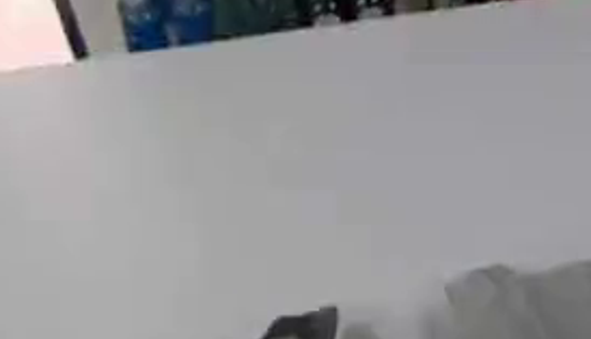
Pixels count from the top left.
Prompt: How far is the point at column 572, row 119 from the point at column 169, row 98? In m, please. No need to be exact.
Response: About 0.20 m.

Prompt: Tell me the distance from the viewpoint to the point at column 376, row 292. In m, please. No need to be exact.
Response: About 0.24 m.

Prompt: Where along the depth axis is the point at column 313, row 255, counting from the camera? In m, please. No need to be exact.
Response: About 0.27 m.

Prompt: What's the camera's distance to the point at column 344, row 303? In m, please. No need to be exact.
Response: About 0.24 m.

